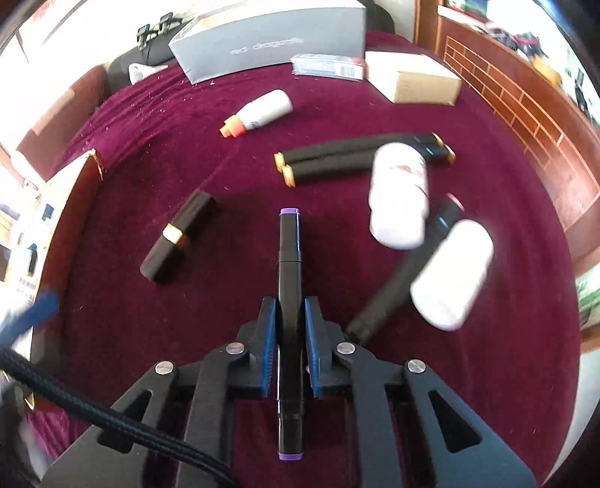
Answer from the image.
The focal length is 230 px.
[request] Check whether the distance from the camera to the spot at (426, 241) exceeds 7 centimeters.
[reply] Yep
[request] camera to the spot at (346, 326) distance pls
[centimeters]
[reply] The depth is 12.1 centimeters.
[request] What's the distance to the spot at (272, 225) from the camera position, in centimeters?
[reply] Close to 15.6 centimeters.
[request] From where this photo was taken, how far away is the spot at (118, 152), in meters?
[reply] The camera is 0.252 meters from the spot at (118, 152).
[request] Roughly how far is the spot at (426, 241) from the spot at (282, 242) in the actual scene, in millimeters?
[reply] The distance is about 87 millimeters.
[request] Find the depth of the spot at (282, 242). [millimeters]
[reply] Somewhere near 132 millimeters.
